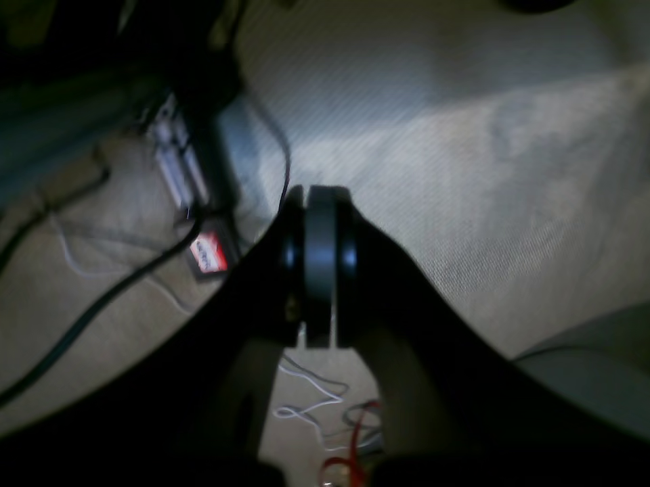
Where along the depth axis is the spot at (583, 343), counting from the camera (cm)? Format: JSON Answer: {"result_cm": 102.6}
I want to know how far the spot at (548, 165) is from the spot at (254, 37). (Unit: cm) Format: JSON Answer: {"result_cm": 58.9}
What is the true 3D distance from the spot at (424, 75) to the spot at (328, 430) (cm)? Format: JSON Answer: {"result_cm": 95.6}
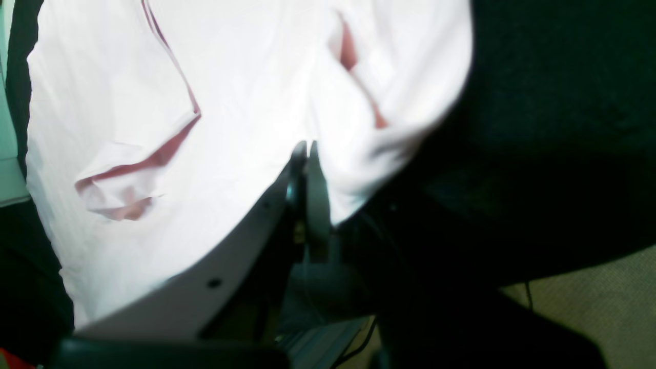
Where along the depth axis is the spot at (502, 33), counting from the camera (cm)? Format: JSON Answer: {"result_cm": 8.1}
I want to know how far the spot at (502, 33) is from the spot at (596, 145). (Unit: cm) Format: JSON Answer: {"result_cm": 4.1}
What is the true 3D distance from the spot at (630, 160) to the spot at (592, 59) (cm)? Format: JSON Answer: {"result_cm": 2.8}
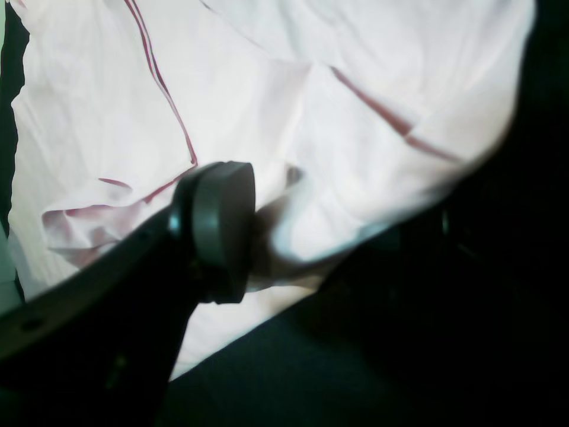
Where along the depth axis is the spot at (344, 145), counting from the camera (cm)? Format: JSON Answer: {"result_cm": 11.8}
I want to know how far the spot at (255, 19) is from the spot at (231, 175). (Unit: cm) Format: JSON Answer: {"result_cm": 8.6}
What is the true 3D distance from the spot at (504, 113) to the spot at (344, 145) (cm)? Format: JSON Answer: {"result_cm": 5.2}
